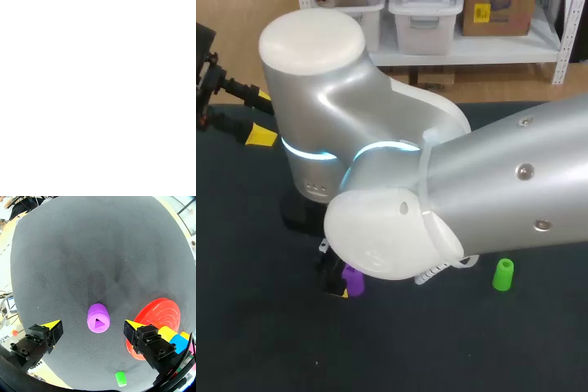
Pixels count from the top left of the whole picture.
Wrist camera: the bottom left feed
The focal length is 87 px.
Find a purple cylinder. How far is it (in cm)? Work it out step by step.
Pixel: (98, 317)
Edge pixels: (87, 318), (110, 318)
Apparent span = 110 - 87 = 23 px
Actual span: about 3.0 cm
Distance from the camera = focal length * actual span / apparent span = 87 * 3.0 / 23 = 11.3 cm
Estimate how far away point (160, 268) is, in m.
0.155
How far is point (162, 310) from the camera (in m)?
0.136
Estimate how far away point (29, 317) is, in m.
0.158
